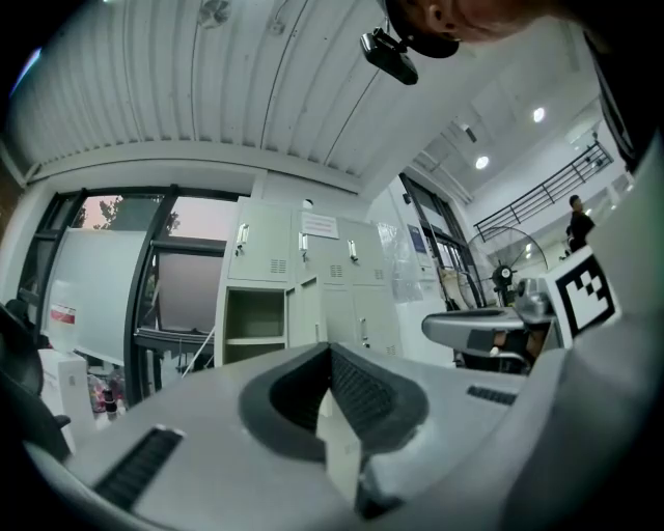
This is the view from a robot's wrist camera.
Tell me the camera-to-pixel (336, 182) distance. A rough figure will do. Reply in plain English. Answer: Along the camera's viewing axis, pixel (336, 182) is 168 cm out.
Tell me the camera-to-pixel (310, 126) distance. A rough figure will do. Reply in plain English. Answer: Along the camera's viewing axis, pixel (310, 126) is 122 cm out.
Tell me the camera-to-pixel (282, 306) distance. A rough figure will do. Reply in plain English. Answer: Along the camera's viewing axis, pixel (282, 306) is 100 cm out.
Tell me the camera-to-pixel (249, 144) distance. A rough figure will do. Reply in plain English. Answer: Along the camera's viewing axis, pixel (249, 144) is 129 cm out.
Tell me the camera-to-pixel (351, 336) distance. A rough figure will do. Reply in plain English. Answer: Along the camera's viewing axis, pixel (351, 336) is 70 cm out.
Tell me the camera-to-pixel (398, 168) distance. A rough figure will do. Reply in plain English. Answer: Along the camera's viewing axis, pixel (398, 168) is 146 cm out.
